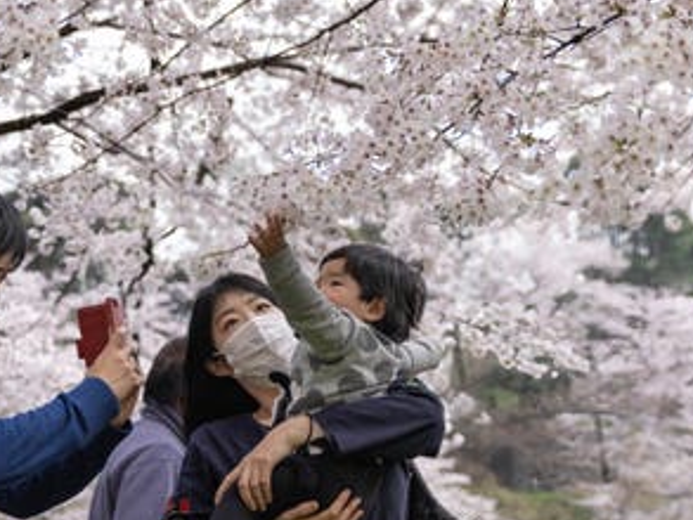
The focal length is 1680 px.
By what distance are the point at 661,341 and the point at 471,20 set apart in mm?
19004

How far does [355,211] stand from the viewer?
5.89 meters

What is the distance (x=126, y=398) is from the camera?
2.60 metres

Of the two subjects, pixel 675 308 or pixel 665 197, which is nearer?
pixel 665 197

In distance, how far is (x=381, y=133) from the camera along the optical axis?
15.9 feet

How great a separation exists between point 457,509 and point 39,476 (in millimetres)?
14779

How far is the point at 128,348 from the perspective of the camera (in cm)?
265

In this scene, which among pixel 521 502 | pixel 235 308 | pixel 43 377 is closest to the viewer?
pixel 235 308

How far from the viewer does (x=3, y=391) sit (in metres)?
11.2

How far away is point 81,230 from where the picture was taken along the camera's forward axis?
9125 millimetres

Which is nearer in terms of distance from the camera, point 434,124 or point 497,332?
point 434,124

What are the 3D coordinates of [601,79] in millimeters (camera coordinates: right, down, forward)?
(746, -530, 4967)

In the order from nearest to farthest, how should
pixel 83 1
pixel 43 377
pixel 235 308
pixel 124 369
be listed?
pixel 124 369
pixel 235 308
pixel 83 1
pixel 43 377

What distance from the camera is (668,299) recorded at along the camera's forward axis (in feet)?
78.0

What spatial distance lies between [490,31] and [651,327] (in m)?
19.4

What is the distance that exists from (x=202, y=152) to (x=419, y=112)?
3293mm

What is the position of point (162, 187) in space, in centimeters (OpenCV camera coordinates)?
(-90, -35, 817)

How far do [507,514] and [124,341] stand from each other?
62.5 ft

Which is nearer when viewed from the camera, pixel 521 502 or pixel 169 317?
pixel 169 317

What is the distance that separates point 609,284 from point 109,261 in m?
16.2

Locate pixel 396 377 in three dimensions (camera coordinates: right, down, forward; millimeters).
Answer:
(92, 219, 3150)

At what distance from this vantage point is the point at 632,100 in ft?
13.4

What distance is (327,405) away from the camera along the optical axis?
10.1 feet
